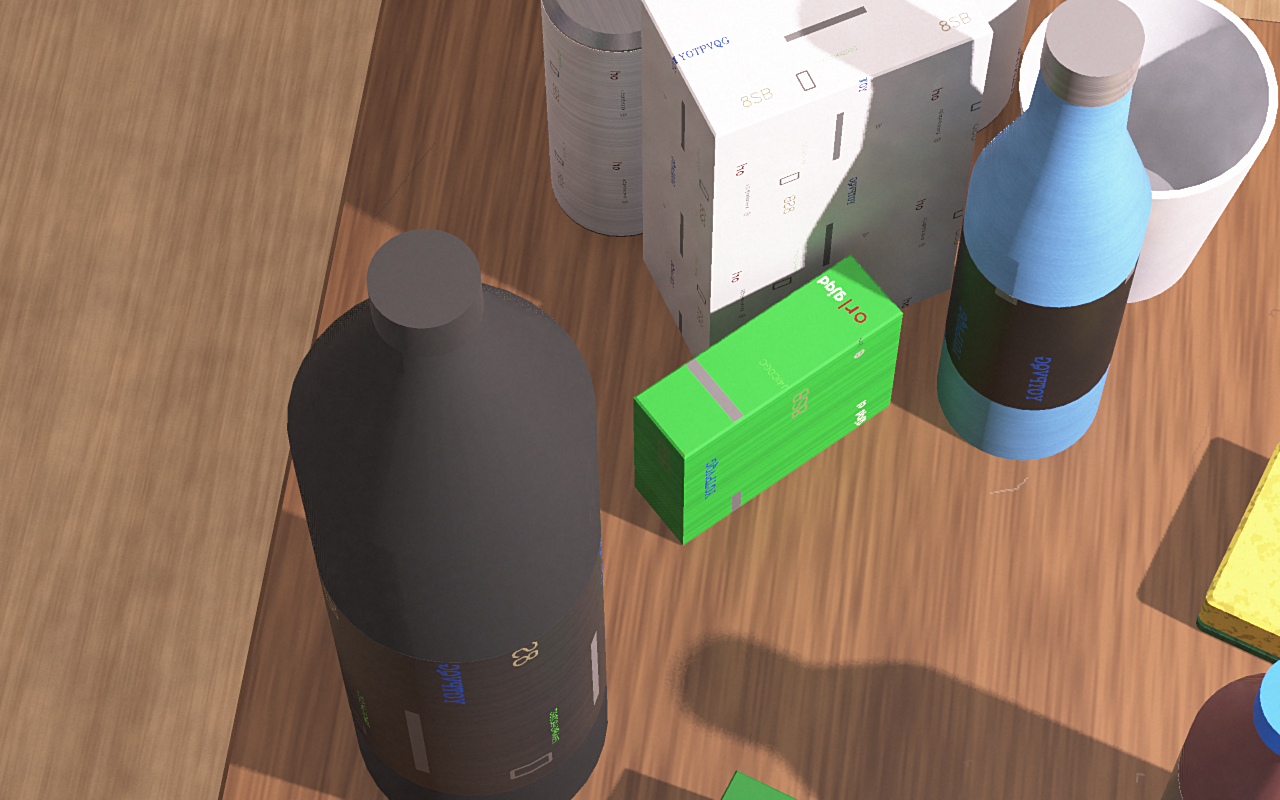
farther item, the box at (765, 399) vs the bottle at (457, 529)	The box
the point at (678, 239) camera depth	44.1 inches
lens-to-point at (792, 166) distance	41.4 inches
